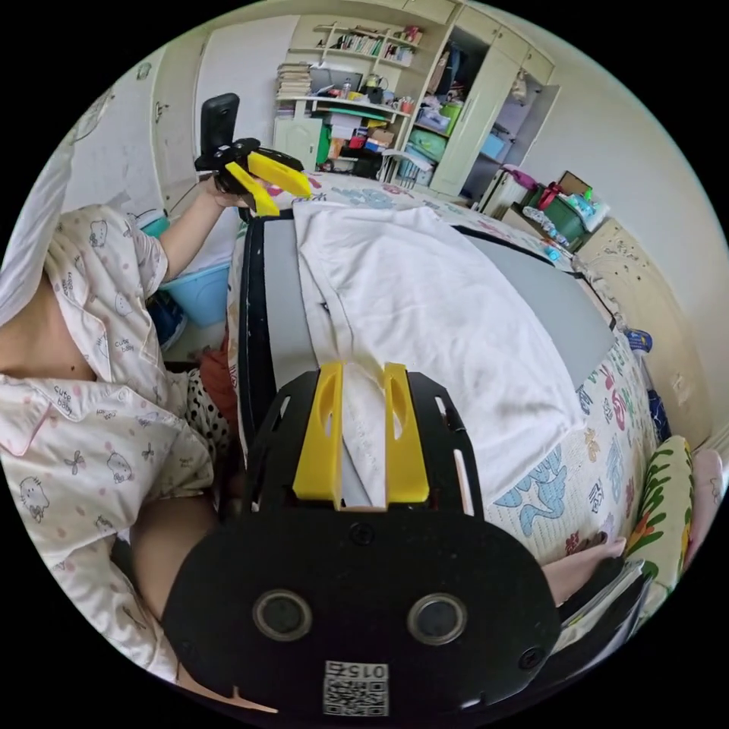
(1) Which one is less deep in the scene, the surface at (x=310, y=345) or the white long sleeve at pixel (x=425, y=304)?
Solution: the surface at (x=310, y=345)
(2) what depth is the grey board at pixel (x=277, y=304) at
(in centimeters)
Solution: 29.7 centimeters
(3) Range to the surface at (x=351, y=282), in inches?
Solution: 13.1 inches
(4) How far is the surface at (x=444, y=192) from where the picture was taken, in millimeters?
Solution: 2443 millimeters
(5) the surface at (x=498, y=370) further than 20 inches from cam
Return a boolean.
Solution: false
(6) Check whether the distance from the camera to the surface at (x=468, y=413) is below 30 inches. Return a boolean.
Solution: true
